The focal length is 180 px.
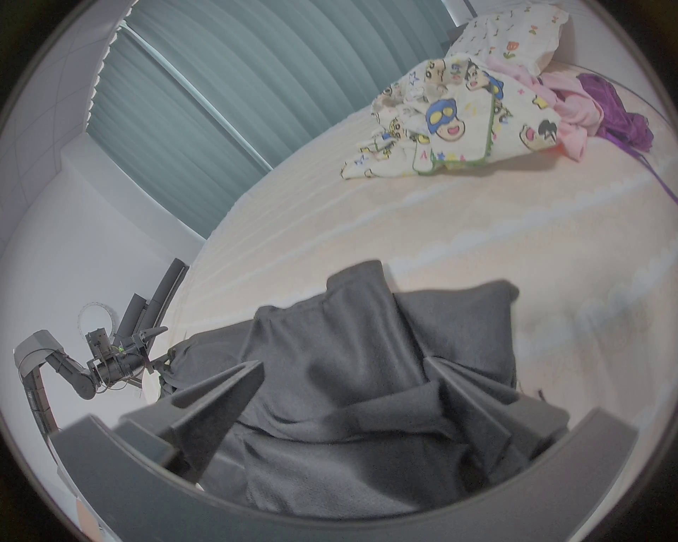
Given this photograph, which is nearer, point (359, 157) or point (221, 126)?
point (359, 157)

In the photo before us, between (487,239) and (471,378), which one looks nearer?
(471,378)

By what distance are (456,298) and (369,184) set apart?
200 millimetres

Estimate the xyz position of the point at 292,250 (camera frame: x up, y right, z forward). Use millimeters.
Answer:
(30, -66, 255)

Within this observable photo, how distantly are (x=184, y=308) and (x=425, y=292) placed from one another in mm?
719

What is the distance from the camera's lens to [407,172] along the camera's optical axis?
0.198m

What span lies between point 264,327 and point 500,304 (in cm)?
18.4

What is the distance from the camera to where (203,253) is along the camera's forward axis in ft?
2.803

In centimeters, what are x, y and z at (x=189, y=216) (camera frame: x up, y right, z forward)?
(68.7, -184.8, 183.2)

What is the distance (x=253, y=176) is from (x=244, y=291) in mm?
1647

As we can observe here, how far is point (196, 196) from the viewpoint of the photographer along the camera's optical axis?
162.6cm

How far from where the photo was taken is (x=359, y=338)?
0.343ft

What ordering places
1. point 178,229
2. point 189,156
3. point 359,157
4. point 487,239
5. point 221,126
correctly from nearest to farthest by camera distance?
point 487,239, point 359,157, point 221,126, point 189,156, point 178,229

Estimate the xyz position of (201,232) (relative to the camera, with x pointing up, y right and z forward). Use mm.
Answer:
(527, -1833, 2067)

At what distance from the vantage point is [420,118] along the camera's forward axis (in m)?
0.170

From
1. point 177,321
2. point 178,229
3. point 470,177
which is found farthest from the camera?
point 178,229

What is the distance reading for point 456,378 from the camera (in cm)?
6.4

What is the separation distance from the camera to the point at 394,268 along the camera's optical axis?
0.141m

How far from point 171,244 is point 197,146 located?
1.269m

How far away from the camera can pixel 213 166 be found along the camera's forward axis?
1.369 metres

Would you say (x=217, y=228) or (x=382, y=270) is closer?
(x=382, y=270)

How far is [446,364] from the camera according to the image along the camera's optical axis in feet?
0.244

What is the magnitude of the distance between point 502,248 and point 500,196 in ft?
0.185
